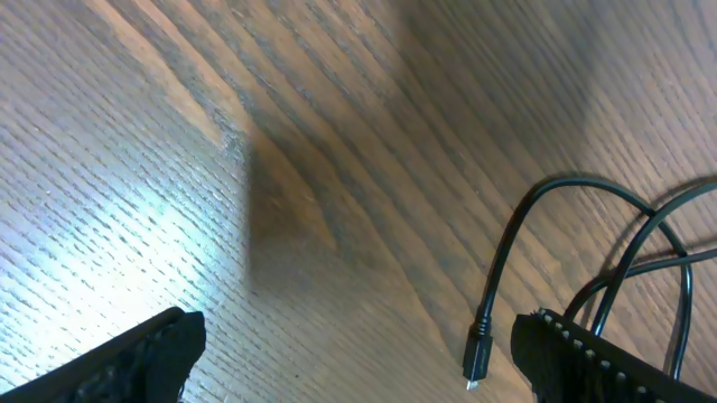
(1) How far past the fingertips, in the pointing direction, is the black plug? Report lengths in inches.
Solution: 2.2
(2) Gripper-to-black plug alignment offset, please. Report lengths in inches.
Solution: 2.3 to the right, 2.6 down
